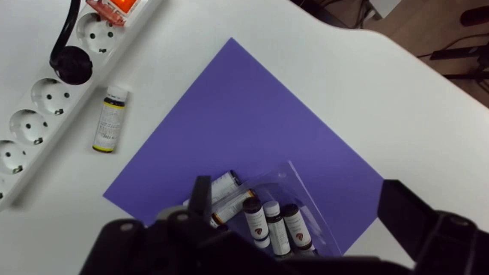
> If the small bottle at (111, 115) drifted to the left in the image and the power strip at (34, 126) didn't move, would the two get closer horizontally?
yes
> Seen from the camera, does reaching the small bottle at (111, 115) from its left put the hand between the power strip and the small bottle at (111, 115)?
yes
